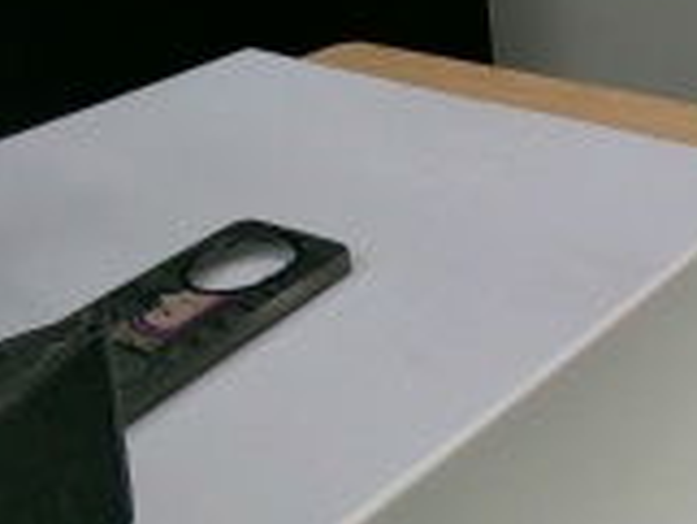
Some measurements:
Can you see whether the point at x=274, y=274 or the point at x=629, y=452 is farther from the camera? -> The point at x=274, y=274
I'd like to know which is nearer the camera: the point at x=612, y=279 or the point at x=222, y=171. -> The point at x=612, y=279
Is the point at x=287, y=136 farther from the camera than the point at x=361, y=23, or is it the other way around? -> The point at x=361, y=23
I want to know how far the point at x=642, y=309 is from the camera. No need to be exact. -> 20 centimeters
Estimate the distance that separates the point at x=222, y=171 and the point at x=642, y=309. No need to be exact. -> 40 centimeters
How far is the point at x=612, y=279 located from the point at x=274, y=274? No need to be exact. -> 15 centimeters
